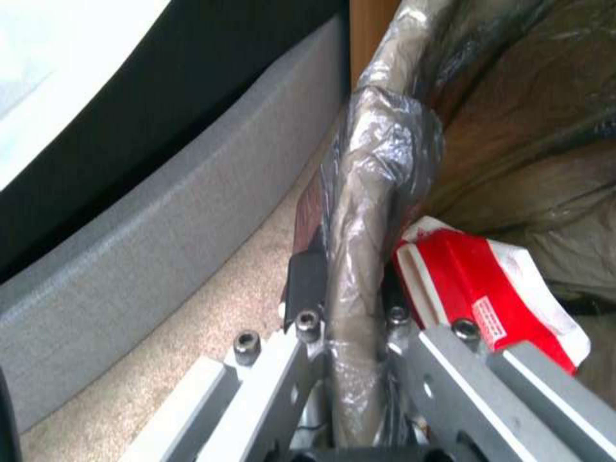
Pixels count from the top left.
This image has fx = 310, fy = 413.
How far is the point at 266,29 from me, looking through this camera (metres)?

0.426 m

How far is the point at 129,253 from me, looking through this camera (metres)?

0.398 m

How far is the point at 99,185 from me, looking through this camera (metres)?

0.351 m

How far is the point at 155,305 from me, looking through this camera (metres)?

0.465 m

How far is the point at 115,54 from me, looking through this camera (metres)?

0.286 m

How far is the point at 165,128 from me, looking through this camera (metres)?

0.372 m

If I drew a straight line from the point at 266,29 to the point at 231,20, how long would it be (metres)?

0.065 m

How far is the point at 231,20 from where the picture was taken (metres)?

0.374 m

